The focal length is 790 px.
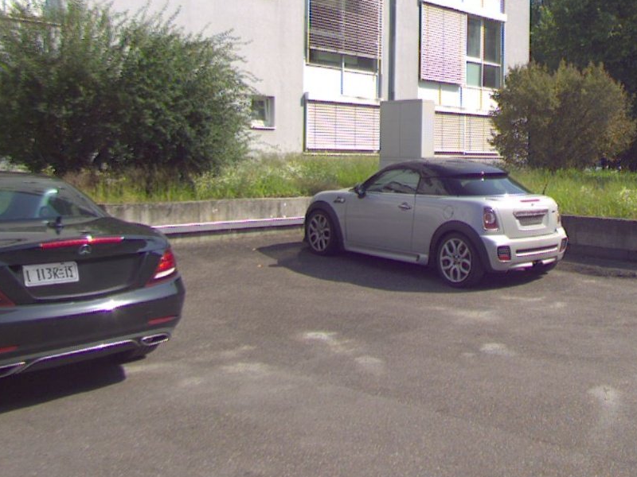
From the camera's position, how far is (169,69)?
36.2 feet

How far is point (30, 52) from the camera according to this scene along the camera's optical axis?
11549mm

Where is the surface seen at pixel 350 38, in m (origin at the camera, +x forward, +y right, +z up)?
(20.62, 0.84, 5.07)

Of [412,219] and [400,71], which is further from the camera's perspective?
[400,71]

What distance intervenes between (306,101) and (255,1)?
2658mm

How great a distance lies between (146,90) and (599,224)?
638 cm

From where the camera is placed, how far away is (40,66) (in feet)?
36.4

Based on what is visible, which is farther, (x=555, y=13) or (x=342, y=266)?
(x=555, y=13)

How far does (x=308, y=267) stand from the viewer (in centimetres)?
973

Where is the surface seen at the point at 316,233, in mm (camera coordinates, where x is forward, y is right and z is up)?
(10781, 4, 73)

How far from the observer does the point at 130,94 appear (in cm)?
1098

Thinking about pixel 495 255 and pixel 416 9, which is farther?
pixel 416 9

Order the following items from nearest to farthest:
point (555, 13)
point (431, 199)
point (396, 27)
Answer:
point (431, 199) → point (396, 27) → point (555, 13)

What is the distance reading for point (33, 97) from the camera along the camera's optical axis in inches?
436

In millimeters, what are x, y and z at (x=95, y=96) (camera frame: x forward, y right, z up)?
(11058, -2910, 1845)

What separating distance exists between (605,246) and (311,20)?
1557 centimetres

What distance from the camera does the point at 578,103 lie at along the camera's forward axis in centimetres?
1998

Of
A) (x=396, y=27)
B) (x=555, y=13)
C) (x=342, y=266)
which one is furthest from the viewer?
(x=555, y=13)

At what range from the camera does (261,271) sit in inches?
372

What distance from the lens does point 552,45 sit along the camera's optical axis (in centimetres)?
3620

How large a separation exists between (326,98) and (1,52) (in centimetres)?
994

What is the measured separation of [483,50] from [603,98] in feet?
19.7

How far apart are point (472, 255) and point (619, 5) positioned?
27.5m
